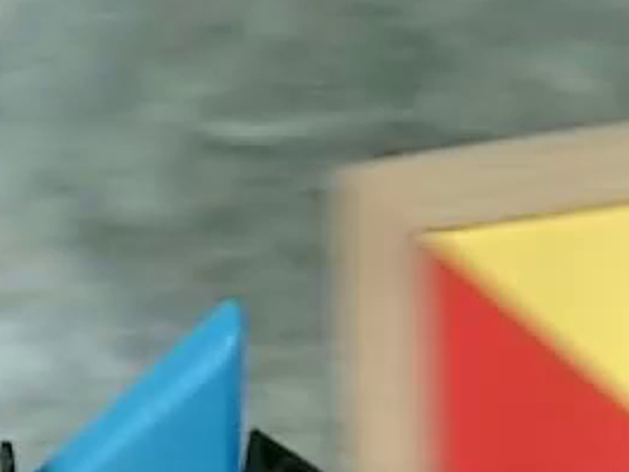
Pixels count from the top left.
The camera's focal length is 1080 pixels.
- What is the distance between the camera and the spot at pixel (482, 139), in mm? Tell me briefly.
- About 157 millimeters.
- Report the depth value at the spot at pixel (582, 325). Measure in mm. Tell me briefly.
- It's roughly 155 millimeters from the lens.
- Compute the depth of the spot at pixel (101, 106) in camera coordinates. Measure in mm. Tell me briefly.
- About 147 millimeters.
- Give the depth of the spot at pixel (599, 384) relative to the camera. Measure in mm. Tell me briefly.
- It's roughly 158 millimeters from the lens.
